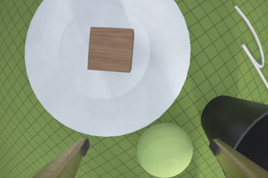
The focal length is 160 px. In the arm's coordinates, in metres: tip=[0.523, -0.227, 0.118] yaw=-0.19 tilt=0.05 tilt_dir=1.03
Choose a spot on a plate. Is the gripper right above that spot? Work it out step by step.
Plate: at (102, 90)
Going straight down, the gripper lands at: (146, 115)
Error right in the image ≈ -0.054 m
Error up in the image ≈ 0.024 m
Image right, in the arm's axes = (cos(yaw), sin(yaw)) = (cos(-0.19), sin(-0.19)) = (0.982, -0.189)
Image up, in the arm's axes = (-sin(yaw), cos(yaw)) = (0.189, 0.982)
Move = error right × image right + error up × image up = -0.054 × (0.982, -0.189) + 0.024 × (0.189, 0.982) = (-0.048, 0.034) m
Target = tip + move = (0.523, -0.227) + (-0.048, 0.034) = (0.475, -0.193) m
Length of the move = √((-0.048)² + 0.034²) = 0.059 m
Lined up (within 0.02 m)? 0.059 ≥ 0.02, so no
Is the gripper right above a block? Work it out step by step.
Block: at (110, 49)
Going straight down, the gripper lands at: (146, 115)
Error right in the image ≈ -0.036 m
Error up in the image ≈ 0.072 m
Image right, in the arm's axes = (cos(yaw), sin(yaw)) = (cos(-0.19), sin(-0.19)) = (0.982, -0.189)
Image up, in the arm's axes = (-sin(yaw), cos(yaw)) = (0.189, 0.982)
Move = error right × image right + error up × image up = -0.036 × (0.982, -0.189) + 0.072 × (0.189, 0.982) = (-0.022, 0.078) m
Target = tip + move = (0.523, -0.227) + (-0.022, 0.078) = (0.501, -0.149) m
Length of the move = √((-0.022)² + 0.078²) = 0.081 m
Lined up (within 0.02 m)? 0.081 ≥ 0.02, so no
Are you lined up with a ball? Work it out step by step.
Ball: at (164, 150)
Going straight down, the gripper lands at: (146, 115)
Error right in the image ≈ 0.016 m
Error up in the image ≈ -0.021 m
Image right, in the arm's axes = (cos(yaw), sin(yaw)) = (cos(-0.19), sin(-0.19)) = (0.982, -0.189)
Image up, in the arm's axes = (-sin(yaw), cos(yaw)) = (0.189, 0.982)
Move = error right × image right + error up × image up = 0.016 × (0.982, -0.189) + (-0.021) × (0.189, 0.982) = (0.012, -0.024) m
Target = tip + move = (0.523, -0.227) + (0.012, -0.024) = (0.535, -0.251) m
Length of the move = √(0.012² + (-0.024)²) = 0.027 m
Lined up (within 0.02 m)? 0.027 ≥ 0.02, so no
